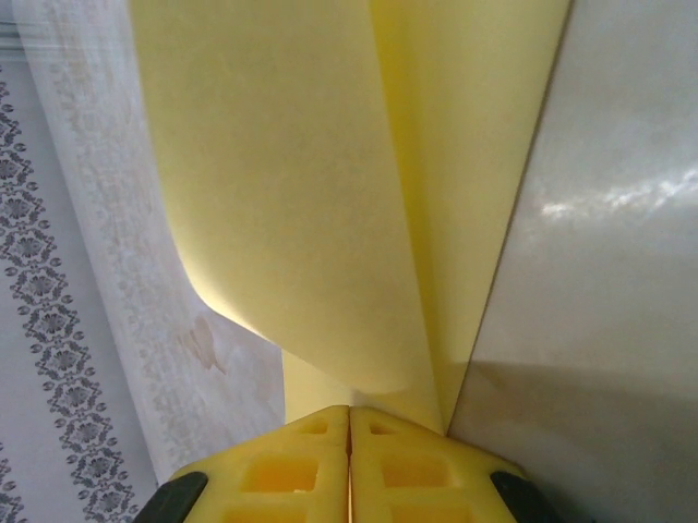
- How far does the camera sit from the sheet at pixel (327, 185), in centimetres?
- 7.7 centimetres.
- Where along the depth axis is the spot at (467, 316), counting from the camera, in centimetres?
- 6.4 centimetres.
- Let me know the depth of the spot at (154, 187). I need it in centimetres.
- 20.2 centimetres.
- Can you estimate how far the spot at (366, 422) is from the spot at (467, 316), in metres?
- 0.031 metres.
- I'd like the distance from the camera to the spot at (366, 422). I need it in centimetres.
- 8.0 centimetres.
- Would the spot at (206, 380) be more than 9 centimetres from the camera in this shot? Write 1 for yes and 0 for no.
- 1
